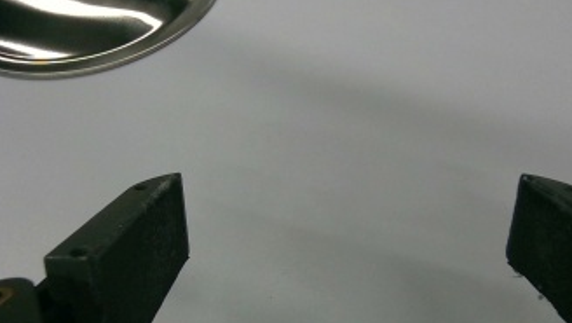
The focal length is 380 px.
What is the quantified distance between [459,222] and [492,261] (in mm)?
16

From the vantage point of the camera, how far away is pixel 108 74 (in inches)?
6.82

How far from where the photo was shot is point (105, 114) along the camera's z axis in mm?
161

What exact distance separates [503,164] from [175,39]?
0.501 feet

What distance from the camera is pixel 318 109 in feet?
0.512

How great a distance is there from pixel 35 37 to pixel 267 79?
4.39 inches

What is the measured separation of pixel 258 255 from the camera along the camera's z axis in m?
0.125

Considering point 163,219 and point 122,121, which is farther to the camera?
point 122,121

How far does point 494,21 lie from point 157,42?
0.532ft

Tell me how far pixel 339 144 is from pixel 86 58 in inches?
4.74

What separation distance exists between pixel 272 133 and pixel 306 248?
0.049 m

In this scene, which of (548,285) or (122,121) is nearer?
(548,285)

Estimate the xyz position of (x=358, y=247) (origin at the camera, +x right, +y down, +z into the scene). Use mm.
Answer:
(24, 28, 124)

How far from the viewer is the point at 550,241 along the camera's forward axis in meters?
0.073

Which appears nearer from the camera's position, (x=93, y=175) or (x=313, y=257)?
(x=313, y=257)

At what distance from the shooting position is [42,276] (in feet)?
0.413

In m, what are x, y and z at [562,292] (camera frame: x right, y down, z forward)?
(0.055, 0.026, 0.071)

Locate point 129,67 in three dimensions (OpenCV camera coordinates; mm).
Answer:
(-69, -42, 175)

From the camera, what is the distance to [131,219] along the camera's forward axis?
71 mm

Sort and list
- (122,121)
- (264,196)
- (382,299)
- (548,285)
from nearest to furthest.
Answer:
(548,285)
(382,299)
(264,196)
(122,121)

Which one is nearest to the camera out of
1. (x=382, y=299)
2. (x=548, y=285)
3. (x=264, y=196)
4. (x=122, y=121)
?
(x=548, y=285)

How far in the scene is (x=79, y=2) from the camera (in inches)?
7.50

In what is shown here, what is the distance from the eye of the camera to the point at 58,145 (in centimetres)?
15.3
